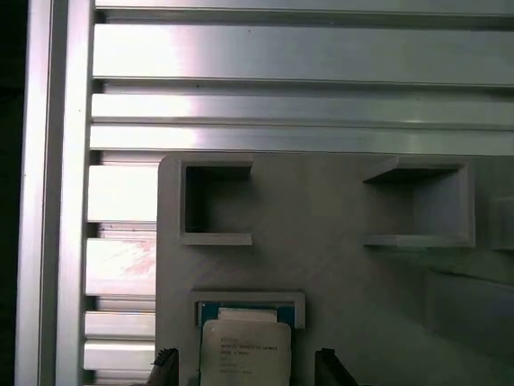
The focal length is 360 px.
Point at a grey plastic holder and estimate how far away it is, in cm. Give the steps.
Position in the image: (433, 186)
Edge pixels: (419, 157), (419, 246)
Span in pixels = 246 − 157 = 89 px
Real span ≈ 3.8 cm
Depth = focal length × real span ÷ span in pixels = 360 × 3.8 ÷ 89 = 15.4 cm
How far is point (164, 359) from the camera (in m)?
0.14
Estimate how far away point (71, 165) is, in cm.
19.5
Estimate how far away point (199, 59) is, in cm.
19.7
